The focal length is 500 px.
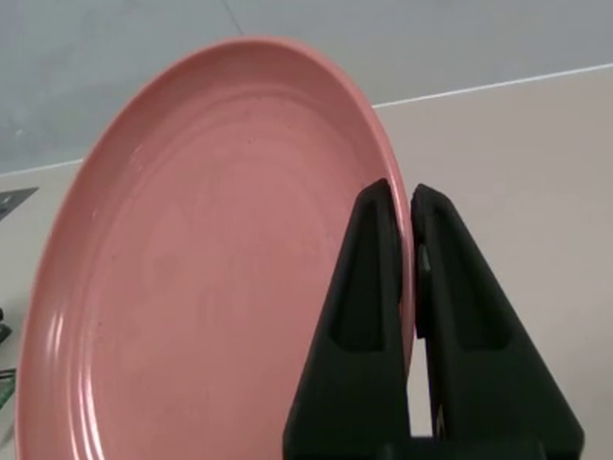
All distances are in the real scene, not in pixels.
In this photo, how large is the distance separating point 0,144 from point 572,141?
1186 mm

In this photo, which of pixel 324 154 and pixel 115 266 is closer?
pixel 324 154

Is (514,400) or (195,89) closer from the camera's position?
(514,400)

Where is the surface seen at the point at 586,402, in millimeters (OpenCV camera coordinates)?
(170, 105, 288)

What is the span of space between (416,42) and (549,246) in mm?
358

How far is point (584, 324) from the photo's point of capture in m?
0.324

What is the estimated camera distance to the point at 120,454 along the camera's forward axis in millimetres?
166

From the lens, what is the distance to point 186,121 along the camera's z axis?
181mm

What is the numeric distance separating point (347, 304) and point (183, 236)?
0.103 meters

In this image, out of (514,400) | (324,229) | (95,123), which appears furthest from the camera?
(95,123)

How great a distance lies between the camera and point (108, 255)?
0.627ft

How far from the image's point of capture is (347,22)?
2.124 feet

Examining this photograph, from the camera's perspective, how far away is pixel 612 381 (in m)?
0.289

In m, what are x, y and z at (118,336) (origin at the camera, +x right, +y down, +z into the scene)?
(-0.063, 0.036, 0.181)

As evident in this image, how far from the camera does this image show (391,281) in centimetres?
8.9

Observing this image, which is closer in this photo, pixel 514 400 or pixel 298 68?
pixel 514 400

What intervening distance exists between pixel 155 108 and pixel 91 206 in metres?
0.044

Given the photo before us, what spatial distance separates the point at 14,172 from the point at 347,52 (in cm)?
93.8

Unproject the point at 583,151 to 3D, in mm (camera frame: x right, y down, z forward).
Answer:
(263, -75, 447)

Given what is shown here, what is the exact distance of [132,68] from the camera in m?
0.859

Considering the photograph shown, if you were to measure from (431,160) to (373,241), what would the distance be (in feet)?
1.538

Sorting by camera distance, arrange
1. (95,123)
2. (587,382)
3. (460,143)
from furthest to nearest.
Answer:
(95,123), (460,143), (587,382)

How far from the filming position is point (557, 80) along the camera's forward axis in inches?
21.59
